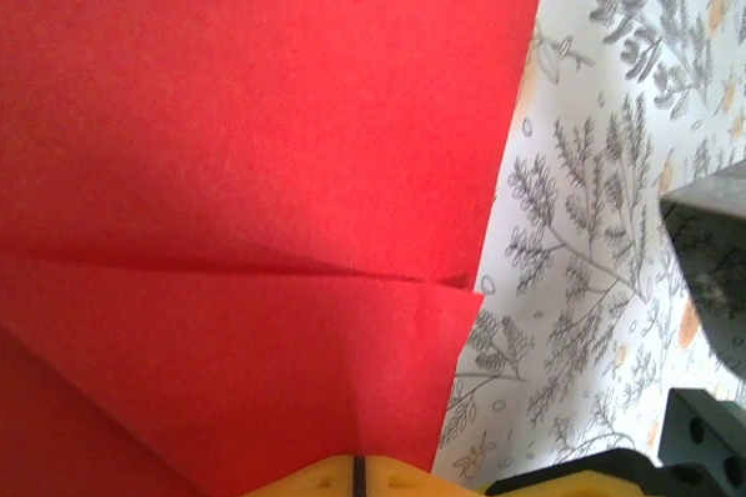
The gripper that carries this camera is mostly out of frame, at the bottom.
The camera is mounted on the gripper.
<question>Looking at the image, how far left or right of the fingertips is the white floral-printed table cover at pixel (630, 111)? Use millimetres. Tell me briefly.</question>
<answer>Something like 83 mm to the right.</answer>
<question>how far do I still have to push forward to be even with the white floral-printed table cover at pixel (630, 111)
Use millimetres. Tell me briefly.</question>
<answer>Roughly 87 mm.</answer>
<question>Which direction, up or down in its own view, must the hand go to point right at the white floral-printed table cover at pixel (630, 111)? Tell me briefly.</question>
<answer>Up, in its own frame.</answer>
